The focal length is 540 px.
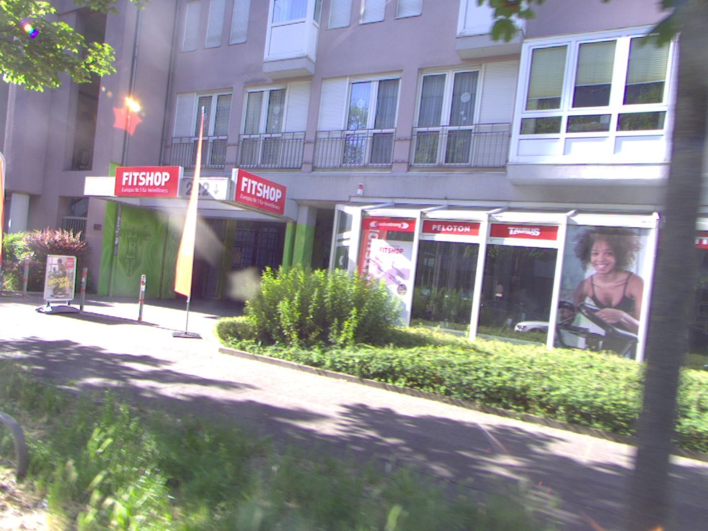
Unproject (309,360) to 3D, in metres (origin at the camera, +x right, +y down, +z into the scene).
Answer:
(-0.61, 1.26, 7.32)

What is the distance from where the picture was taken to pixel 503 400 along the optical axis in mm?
6186

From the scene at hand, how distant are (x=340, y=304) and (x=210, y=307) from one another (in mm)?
9290

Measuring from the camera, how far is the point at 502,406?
6.20m

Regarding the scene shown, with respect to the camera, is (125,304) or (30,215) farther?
(30,215)

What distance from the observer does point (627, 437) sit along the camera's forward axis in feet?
18.3

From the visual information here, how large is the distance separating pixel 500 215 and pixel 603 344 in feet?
9.20

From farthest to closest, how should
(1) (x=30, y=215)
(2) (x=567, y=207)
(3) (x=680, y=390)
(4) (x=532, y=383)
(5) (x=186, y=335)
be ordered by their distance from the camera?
(1) (x=30, y=215) > (2) (x=567, y=207) > (5) (x=186, y=335) > (4) (x=532, y=383) > (3) (x=680, y=390)

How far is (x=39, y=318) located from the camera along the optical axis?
9711 mm

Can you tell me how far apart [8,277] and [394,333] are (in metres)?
10.5

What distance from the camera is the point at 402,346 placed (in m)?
7.60

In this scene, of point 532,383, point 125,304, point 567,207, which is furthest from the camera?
point 125,304

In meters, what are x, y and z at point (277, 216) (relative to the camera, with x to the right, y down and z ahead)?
(-1.97, -1.20, 13.75)

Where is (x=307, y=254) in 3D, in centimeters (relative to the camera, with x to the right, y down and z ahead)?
(-128, -28, 1461)

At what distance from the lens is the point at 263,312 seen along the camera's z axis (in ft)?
26.8

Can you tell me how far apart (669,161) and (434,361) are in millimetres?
5020

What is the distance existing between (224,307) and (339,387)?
10702mm

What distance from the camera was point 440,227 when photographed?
10.8m

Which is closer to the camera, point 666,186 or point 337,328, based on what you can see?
point 666,186

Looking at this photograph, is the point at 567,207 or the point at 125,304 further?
the point at 125,304

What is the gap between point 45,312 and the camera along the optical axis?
1000 cm

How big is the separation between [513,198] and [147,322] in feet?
26.7

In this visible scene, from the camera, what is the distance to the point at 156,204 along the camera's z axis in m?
14.9
